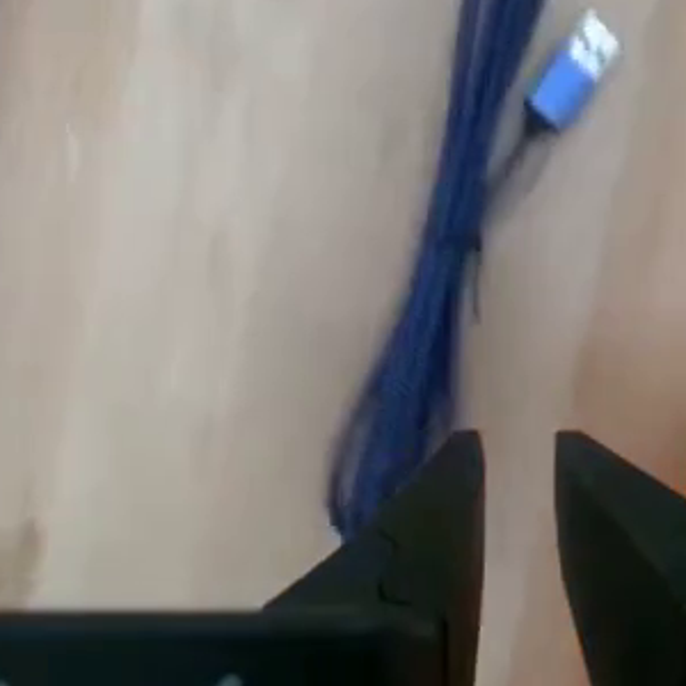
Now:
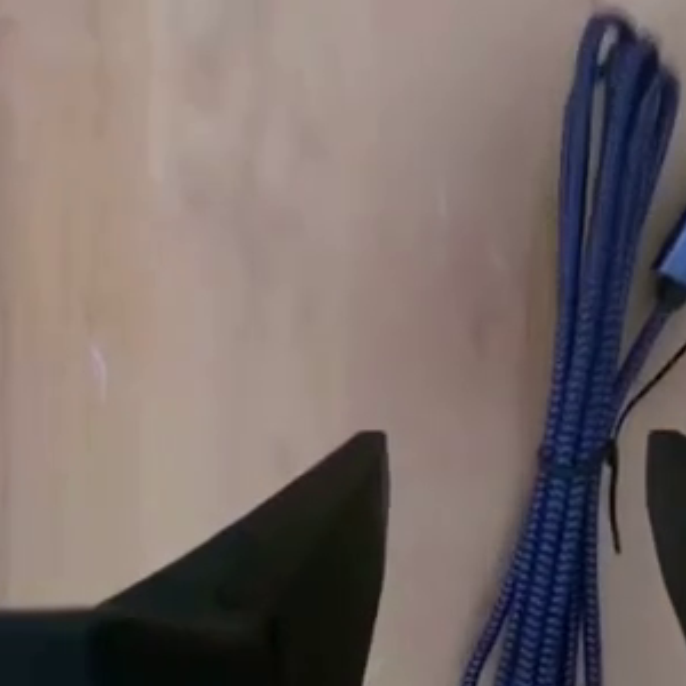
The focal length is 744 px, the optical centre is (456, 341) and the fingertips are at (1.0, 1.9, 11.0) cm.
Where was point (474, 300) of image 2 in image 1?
[383, 126]
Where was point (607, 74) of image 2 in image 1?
out of view
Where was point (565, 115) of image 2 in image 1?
out of view
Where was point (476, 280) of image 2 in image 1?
[388, 110]
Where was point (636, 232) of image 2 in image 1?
[511, 72]
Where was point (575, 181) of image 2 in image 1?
[467, 28]
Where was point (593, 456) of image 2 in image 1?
[463, 235]
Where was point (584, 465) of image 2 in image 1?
[454, 240]
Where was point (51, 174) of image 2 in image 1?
out of view
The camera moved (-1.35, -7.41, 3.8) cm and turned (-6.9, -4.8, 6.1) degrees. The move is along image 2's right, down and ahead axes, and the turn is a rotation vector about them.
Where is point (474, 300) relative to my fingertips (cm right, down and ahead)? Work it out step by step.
In image 1: (383, 126)
Lens distortion: small
Corrected for the turn = (383, 126) rotated by (6.9, 4.8, -6.1) degrees = (416, 33)
Disparity in y = 33 − 300 = -267 px
Pixels from centre = 33 − 341 = -308 px
Depth = (focal length × move down − pixels from centre × move ahead) / disparity = (744 × (-7.41) − (-308) × 3.8) / (-267) = (-5513.04 − (-1170.4)) / (-267) = -4342.64 / (-267) = 16.3 cm
Right of the camera = (x − centre x) × depth / focal length = (474 − 456) × 16.3 / 744 = 0.4 cm
Down from the camera = (y − centre y) × depth / focal length = (300 − 341) × 16.3 / 744 = -0.9 cm
Offset = (right, down, depth) − fingertips = (0.4, -0.9, 16.3) − (1.0, 1.9, 11.0) = (-0.6, -2.8, 5.3) cm
Is that point where the fingertips would close? no
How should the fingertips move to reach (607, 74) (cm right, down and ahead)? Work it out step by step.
In image 1: out of view, so can't triangulate
Depth ≈ 14.3 cm
Right of the camera = (x − centre x) × depth / focal length = (607 − 456) × 14.3 / 744 = 2.9 cm
Down from the camera = (y − centre y) × depth / focal length = (74 − 341) × 14.3 / 744 = -5.1 cm
Offset = (right, down, depth) − fingertips = (2.9, -5.1, 14.3) − (1.0, 1.9, 11.0) = (1.9, -7.0, 3.3) cm
Is that point where the fingertips would close? no
